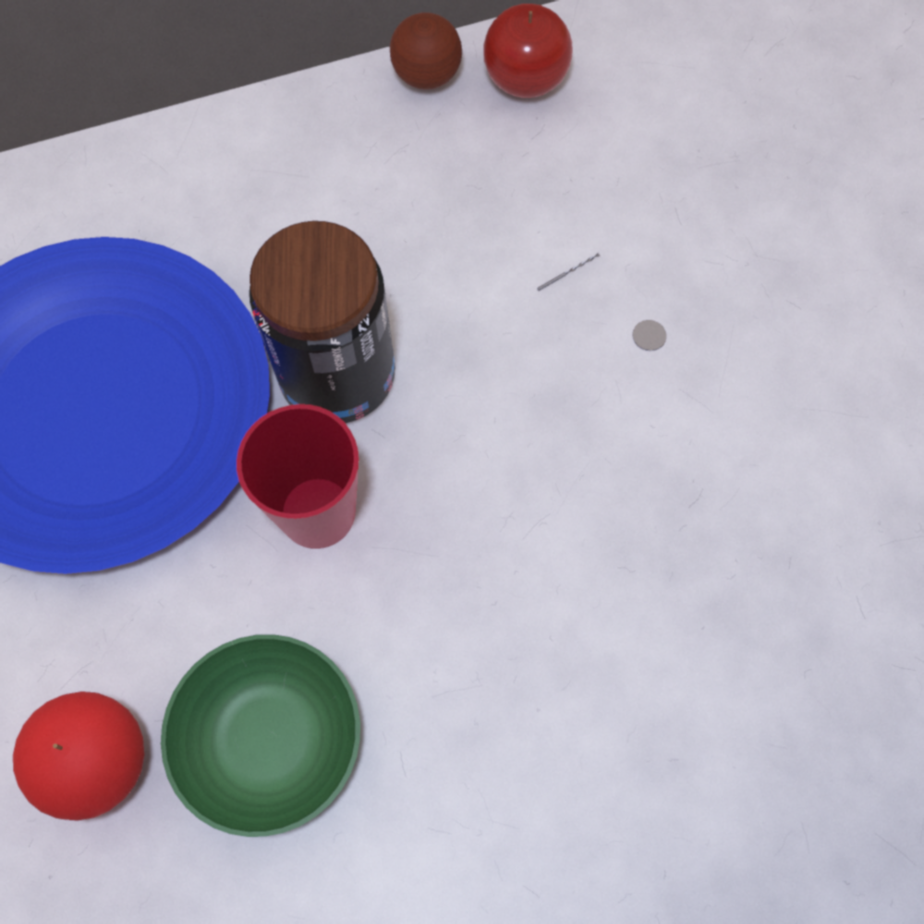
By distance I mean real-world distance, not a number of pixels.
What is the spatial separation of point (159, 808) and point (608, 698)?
29.4cm

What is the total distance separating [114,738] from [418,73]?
0.531 meters

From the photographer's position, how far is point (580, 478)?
2.664ft

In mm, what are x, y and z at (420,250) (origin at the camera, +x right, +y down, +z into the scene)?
(-31, -159, 877)

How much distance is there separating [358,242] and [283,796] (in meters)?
0.348

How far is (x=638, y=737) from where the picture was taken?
0.749 meters

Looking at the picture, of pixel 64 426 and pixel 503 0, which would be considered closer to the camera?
pixel 64 426

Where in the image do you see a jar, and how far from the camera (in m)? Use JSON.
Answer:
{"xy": [323, 318], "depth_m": 0.697}

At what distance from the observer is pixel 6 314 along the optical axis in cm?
84.6

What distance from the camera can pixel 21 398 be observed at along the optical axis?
0.831 meters

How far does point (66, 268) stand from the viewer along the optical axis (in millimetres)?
854

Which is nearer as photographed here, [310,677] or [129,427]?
[310,677]

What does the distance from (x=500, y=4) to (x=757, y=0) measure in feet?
1.736

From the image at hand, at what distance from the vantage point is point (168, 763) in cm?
71.5

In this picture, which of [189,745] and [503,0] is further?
[503,0]

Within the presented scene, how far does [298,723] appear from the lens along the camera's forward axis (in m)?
0.749

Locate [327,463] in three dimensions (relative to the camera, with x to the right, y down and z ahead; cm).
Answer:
(-9.0, 0.1, 78.3)

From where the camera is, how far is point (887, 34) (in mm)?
946
